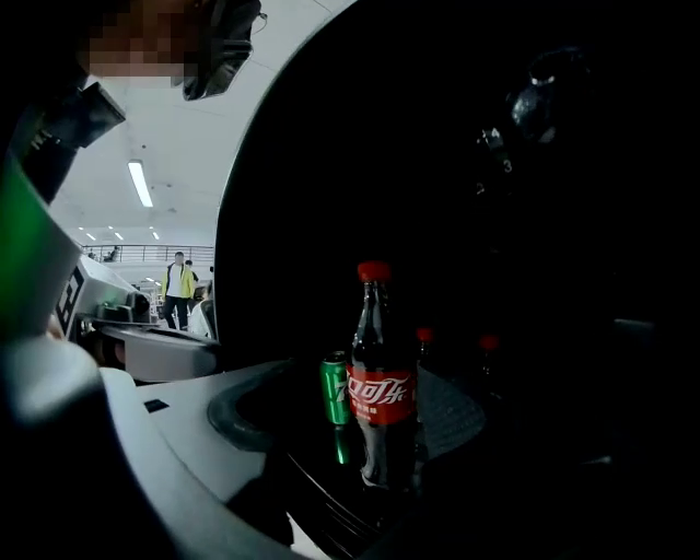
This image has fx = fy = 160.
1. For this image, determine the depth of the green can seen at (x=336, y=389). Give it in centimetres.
Its depth is about 23.9 cm.
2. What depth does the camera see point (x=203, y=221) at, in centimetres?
Looks like 292.9 cm.
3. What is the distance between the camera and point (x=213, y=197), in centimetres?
That's 243.4 cm.
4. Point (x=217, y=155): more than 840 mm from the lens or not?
Yes.
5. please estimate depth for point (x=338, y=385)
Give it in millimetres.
I'd say 239 mm.
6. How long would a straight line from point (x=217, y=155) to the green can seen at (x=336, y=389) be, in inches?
roughly 120.0 in
